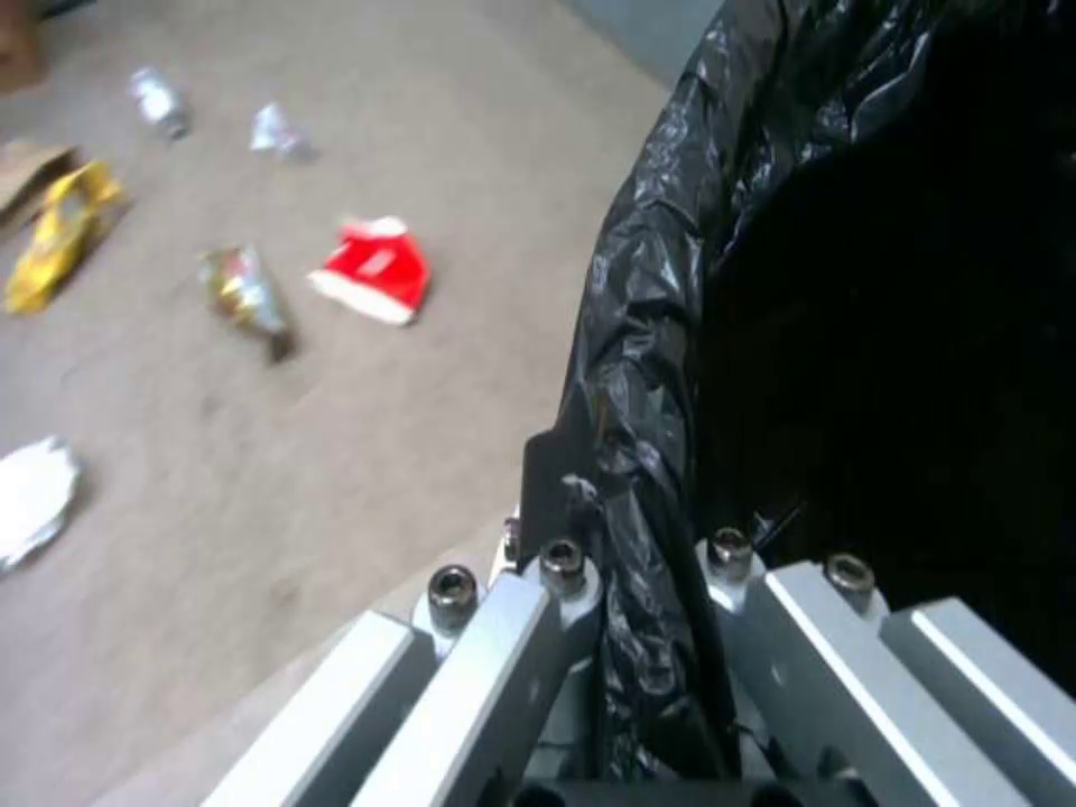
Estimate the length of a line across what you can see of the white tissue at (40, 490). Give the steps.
True size ≈ 11.4 cm
Edges: (40, 441), (40, 549)
Apparent size = 549 − 441 = 108 px
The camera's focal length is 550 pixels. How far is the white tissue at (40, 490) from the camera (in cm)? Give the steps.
Depth = focal length × true size / apparent size = 550 × 11.4 / 108 = 58.1 cm
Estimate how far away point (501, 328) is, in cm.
63.4
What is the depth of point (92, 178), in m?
0.79
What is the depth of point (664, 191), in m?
0.13
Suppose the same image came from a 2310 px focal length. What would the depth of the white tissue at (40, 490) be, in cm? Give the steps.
Depth = focal length × true size / apparent size = 2310 × 11.4 / 108 = 243.8 cm
